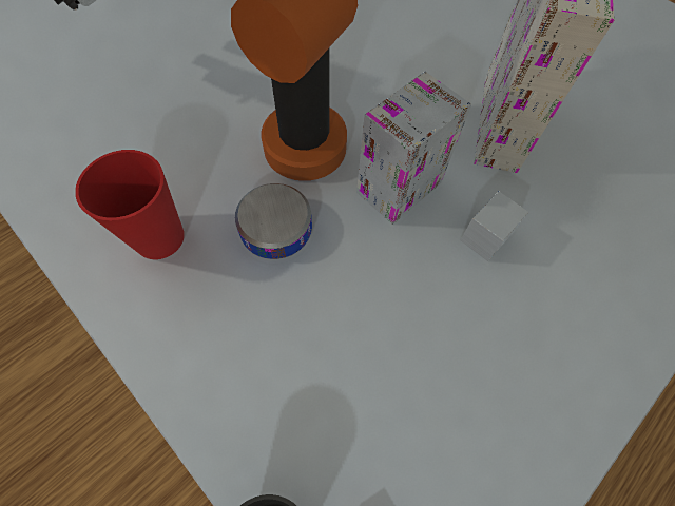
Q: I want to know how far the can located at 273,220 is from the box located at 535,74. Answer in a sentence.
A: The Euclidean distance from the can located at 273,220 to the box located at 535,74 measures 304 millimetres.
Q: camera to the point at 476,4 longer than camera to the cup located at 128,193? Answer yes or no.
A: yes
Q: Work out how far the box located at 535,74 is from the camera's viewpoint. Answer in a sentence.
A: The box located at 535,74 has a depth from the camera of 431 millimetres.
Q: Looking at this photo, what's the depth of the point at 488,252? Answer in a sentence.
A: The point at 488,252 has a depth from the camera of 490 millimetres.
